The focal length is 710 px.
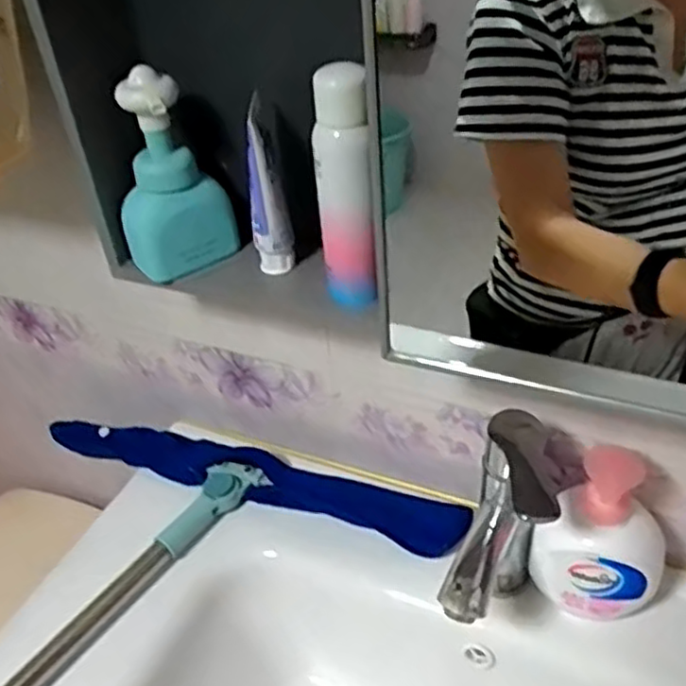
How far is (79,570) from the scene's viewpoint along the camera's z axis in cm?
65.5

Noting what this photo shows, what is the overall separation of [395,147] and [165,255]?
6.521ft

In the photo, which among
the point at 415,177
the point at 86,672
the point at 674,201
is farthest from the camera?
the point at 415,177

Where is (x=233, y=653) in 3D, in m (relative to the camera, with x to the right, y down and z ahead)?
(-0.103, 0.293, 0.672)

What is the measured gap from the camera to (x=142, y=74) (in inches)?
19.43

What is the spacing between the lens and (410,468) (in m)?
0.710

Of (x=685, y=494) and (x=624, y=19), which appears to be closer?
(x=685, y=494)

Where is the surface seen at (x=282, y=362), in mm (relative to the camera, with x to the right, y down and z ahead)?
(-59, 19, 696)

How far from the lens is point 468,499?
673 millimetres

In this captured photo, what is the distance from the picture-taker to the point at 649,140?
30.65 inches

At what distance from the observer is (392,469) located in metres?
0.719

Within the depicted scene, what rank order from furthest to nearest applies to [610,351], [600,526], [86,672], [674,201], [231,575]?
1. [610,351]
2. [674,201]
3. [231,575]
4. [86,672]
5. [600,526]

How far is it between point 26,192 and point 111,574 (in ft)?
1.149

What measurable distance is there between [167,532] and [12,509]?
0.489 metres

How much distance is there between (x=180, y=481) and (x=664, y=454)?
0.471 metres

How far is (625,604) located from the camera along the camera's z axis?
1.899 ft

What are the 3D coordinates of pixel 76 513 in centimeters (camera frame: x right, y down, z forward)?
(-40.4, 25.8, 107.8)

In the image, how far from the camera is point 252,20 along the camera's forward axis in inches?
27.22

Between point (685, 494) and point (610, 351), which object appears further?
point (610, 351)

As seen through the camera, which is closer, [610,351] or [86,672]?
[86,672]

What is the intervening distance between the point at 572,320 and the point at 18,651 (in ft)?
2.406

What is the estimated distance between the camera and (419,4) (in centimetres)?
234.8

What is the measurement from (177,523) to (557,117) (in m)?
0.568
